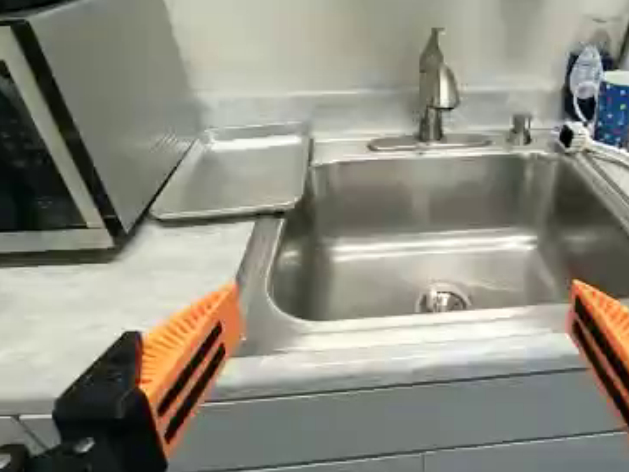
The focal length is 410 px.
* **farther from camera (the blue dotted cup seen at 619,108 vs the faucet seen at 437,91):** the blue dotted cup
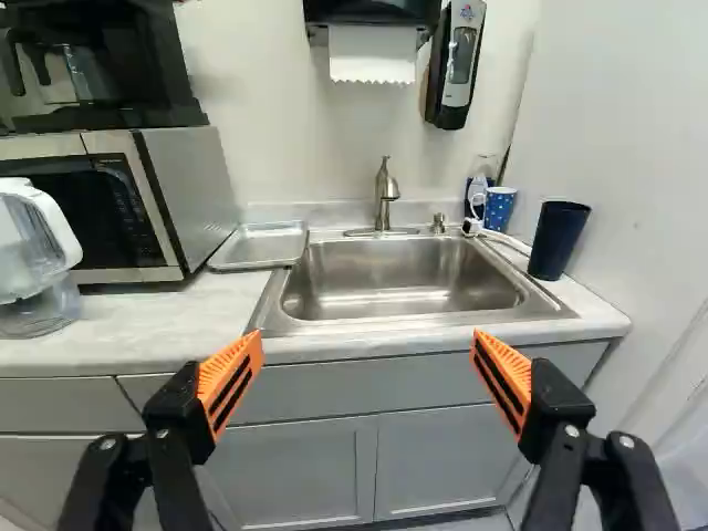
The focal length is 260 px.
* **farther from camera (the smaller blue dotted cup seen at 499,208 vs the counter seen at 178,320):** the smaller blue dotted cup
